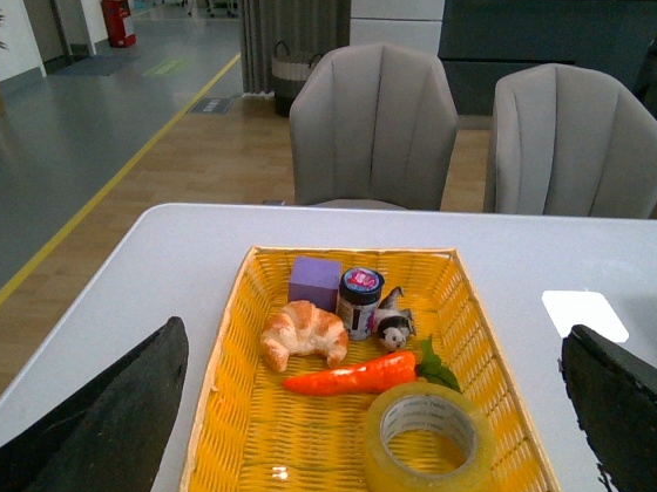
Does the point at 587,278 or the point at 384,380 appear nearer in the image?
the point at 384,380

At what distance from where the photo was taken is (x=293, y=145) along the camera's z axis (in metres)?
1.249

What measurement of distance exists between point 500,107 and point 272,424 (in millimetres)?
913

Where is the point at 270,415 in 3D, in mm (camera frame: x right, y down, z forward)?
(-58, 170, 469)

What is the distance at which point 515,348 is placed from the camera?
22.47 inches

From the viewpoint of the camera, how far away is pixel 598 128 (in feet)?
3.670

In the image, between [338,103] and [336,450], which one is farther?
[338,103]

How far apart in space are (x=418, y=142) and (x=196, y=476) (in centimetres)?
101.3

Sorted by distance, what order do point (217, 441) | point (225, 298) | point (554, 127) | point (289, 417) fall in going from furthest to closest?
point (554, 127) > point (225, 298) > point (289, 417) > point (217, 441)

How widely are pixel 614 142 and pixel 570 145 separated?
0.102 meters

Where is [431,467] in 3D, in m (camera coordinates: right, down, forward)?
(0.095, 0.205, 0.432)

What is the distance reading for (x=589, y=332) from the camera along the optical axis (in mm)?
95

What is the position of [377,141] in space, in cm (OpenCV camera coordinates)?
(13.2, -28.6, 127.1)

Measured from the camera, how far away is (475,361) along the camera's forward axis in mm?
500

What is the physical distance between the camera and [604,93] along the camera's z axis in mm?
1107

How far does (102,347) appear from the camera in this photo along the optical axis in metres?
0.569

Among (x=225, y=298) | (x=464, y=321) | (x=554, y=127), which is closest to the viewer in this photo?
(x=464, y=321)

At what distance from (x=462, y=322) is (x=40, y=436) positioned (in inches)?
20.63

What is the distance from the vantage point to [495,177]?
1068 mm

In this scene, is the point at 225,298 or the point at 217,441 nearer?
the point at 217,441

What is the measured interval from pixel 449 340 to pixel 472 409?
0.138m

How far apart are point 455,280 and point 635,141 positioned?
31.71 inches

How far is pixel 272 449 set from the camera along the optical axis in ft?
1.439
